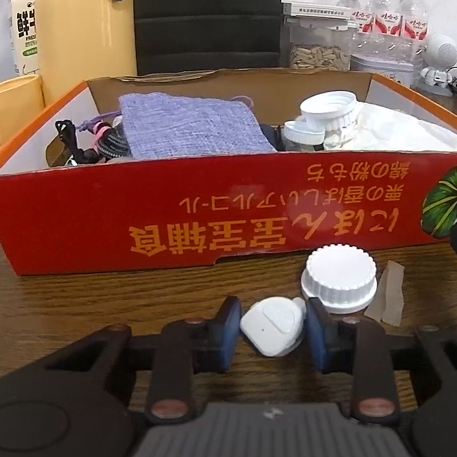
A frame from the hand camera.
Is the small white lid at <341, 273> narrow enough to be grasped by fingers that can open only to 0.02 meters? No.
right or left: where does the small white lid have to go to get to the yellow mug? left
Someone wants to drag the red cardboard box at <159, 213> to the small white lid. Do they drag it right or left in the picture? right
